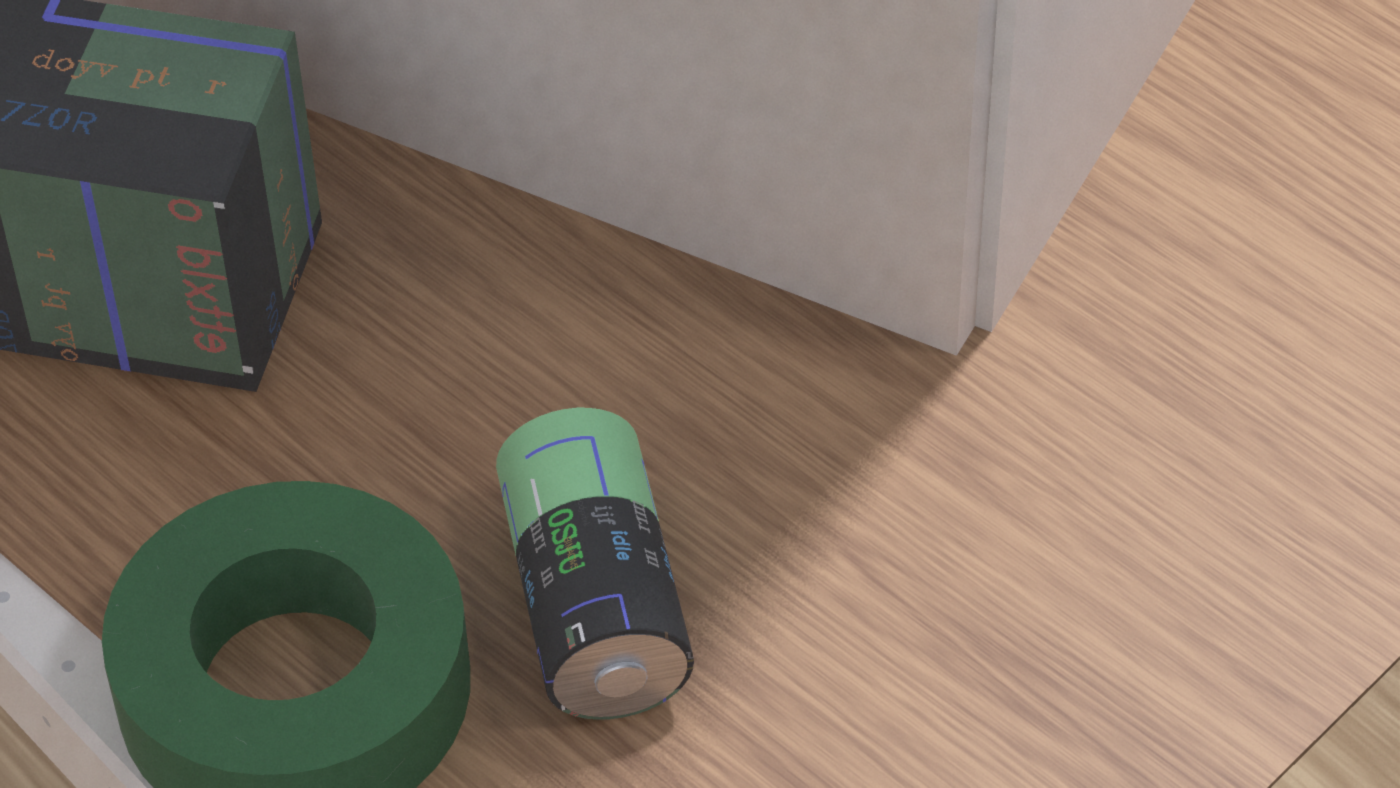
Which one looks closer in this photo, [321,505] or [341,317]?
[321,505]

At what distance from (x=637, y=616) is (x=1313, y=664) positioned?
0.396 ft

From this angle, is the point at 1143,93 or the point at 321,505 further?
the point at 1143,93

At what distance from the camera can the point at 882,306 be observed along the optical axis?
0.669 meters

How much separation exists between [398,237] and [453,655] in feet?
0.380

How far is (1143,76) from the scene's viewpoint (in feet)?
2.333

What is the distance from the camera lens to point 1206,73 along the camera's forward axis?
28.16 inches

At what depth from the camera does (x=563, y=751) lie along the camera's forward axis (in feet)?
2.013

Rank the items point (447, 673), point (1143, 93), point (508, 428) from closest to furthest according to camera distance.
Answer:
point (447, 673) < point (508, 428) < point (1143, 93)

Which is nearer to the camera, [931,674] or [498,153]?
[931,674]

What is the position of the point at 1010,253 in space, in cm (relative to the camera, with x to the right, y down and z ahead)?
(5.8, -2.6, 66.4)

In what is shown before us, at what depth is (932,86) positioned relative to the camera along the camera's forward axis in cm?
61.8

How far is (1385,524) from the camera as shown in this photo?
0.642 metres

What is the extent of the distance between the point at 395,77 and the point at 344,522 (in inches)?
4.29

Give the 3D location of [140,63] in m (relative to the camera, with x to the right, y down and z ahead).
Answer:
(-0.102, -0.060, 0.646)

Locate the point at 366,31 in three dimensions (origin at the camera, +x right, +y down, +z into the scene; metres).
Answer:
(-0.064, -0.070, 0.685)

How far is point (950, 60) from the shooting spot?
611 millimetres

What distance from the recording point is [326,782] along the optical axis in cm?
59.3

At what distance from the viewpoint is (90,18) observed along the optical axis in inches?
25.72

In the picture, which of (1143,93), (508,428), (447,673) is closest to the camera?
(447,673)

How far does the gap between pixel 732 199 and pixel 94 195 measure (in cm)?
12.0

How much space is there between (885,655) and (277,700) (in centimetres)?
10.8

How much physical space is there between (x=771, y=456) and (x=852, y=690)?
54 millimetres
